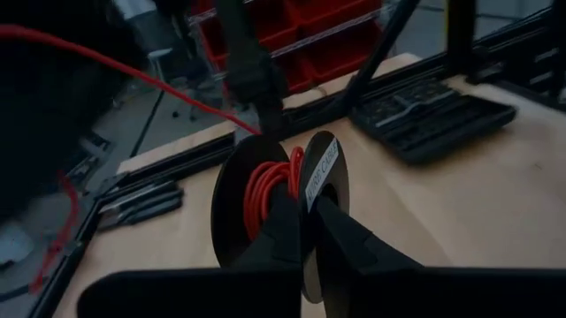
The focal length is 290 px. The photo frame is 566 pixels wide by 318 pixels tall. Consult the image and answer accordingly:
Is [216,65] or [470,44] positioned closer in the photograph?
[470,44]

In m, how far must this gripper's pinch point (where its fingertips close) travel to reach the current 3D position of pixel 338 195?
0.027

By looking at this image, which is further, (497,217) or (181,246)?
(181,246)

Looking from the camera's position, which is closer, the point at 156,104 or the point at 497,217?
the point at 497,217

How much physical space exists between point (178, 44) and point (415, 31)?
93.26 inches

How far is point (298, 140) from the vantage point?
52.4 centimetres

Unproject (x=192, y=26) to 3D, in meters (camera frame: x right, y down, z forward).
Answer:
(-0.525, -0.769, 1.612)

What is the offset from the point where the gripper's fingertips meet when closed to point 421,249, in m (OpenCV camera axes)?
(0.128, 0.070, 0.178)

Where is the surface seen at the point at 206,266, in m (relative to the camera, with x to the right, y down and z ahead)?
(-0.102, 0.136, 0.369)

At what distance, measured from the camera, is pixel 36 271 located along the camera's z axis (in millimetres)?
1786

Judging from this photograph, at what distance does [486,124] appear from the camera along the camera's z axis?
372 millimetres

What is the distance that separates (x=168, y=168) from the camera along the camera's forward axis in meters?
0.580

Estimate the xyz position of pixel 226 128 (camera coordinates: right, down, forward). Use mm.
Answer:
(-134, -76, 660)

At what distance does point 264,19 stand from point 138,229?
180.6cm

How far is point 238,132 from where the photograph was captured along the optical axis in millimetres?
577

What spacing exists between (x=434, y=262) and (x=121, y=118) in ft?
14.125

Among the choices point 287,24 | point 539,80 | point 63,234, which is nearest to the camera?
point 63,234

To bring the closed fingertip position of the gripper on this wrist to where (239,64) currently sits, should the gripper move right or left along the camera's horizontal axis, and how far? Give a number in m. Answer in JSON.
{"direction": "left", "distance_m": 0.083}

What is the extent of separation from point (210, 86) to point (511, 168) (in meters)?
3.144

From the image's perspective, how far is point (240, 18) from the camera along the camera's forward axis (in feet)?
1.444

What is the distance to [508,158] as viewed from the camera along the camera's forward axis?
34.1 centimetres

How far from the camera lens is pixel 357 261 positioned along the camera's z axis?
6.1cm

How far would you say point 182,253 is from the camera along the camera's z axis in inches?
15.43

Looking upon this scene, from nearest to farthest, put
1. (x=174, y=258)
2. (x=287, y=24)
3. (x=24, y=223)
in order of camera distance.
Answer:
1. (x=174, y=258)
2. (x=287, y=24)
3. (x=24, y=223)

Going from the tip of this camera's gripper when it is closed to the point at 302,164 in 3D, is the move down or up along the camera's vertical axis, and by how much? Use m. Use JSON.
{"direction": "up", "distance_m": 0.018}

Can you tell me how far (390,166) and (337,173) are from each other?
0.292m

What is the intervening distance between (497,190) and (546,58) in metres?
0.414
